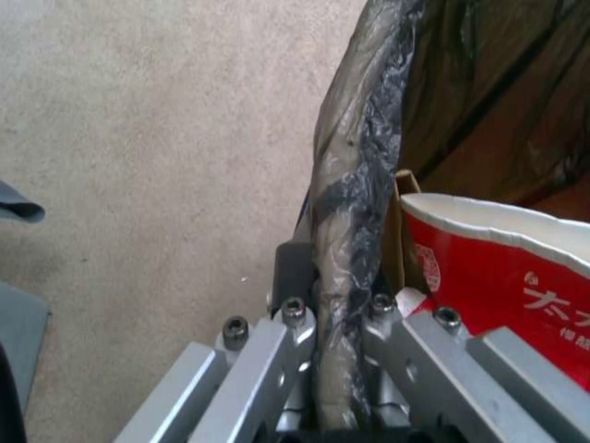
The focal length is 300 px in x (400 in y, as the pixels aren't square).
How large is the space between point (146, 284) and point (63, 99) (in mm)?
283

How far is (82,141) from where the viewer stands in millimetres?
461

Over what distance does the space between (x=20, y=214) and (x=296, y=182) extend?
1.137ft

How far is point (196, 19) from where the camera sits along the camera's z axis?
566 mm

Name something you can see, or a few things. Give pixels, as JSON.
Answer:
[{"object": "plastic bag", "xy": [344, 295]}, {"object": "crushed red-and-white paper cup", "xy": [510, 271]}]

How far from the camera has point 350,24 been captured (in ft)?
2.030

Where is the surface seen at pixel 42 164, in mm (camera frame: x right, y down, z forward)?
(-378, -66, 443)

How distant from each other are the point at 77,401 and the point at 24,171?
270mm

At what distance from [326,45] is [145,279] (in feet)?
1.510

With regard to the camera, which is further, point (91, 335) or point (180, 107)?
point (180, 107)

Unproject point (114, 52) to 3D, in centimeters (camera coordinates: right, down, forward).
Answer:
(-31.6, -22.5, 52.0)

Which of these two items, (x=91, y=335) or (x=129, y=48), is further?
(x=129, y=48)

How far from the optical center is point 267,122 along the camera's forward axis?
521mm

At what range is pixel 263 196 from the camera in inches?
18.92

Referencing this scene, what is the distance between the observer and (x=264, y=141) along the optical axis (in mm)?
510

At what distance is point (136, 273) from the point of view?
0.413 meters

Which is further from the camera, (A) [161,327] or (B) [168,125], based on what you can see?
(B) [168,125]

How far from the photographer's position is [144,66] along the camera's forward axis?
519 millimetres
